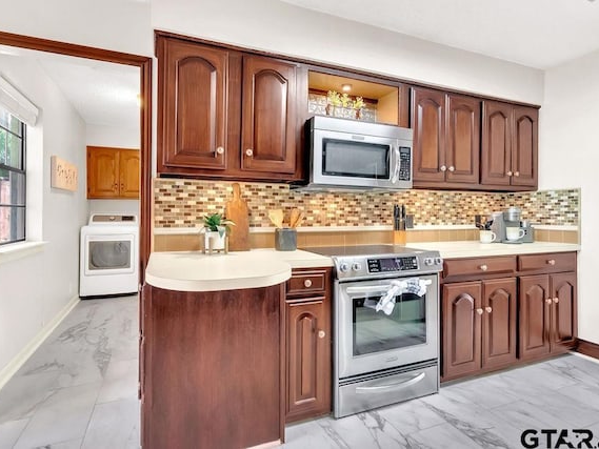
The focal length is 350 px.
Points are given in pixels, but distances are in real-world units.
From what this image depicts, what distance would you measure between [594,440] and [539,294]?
3.66 ft

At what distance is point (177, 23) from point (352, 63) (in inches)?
44.1

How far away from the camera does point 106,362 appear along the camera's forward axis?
266 centimetres

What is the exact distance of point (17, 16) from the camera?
1792mm

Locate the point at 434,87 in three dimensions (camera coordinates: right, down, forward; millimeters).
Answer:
(1019, -1038, 2679)

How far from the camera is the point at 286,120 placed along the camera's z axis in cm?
222

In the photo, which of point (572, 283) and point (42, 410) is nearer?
point (42, 410)

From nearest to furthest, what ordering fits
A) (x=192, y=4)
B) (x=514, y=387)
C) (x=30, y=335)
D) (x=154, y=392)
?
(x=154, y=392), (x=192, y=4), (x=514, y=387), (x=30, y=335)

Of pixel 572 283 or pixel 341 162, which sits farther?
pixel 572 283

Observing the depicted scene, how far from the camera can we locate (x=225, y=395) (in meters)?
1.55

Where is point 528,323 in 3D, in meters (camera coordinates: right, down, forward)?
(1.73, 0.75, 2.69)

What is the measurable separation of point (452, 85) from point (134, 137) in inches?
180

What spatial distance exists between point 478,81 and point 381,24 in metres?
0.99

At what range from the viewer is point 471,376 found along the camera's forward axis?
2519mm

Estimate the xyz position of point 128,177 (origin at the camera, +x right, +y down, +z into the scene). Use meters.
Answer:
(-2.55, -0.71, 5.13)

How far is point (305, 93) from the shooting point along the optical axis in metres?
2.27

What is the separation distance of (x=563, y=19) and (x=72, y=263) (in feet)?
17.7

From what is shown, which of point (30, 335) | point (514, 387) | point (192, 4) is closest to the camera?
point (192, 4)

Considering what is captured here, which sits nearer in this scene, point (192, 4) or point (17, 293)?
point (192, 4)

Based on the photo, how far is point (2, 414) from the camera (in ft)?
6.35

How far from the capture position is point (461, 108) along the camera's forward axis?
9.22ft

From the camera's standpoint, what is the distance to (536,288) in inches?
107

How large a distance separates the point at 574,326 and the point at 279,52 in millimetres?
3171
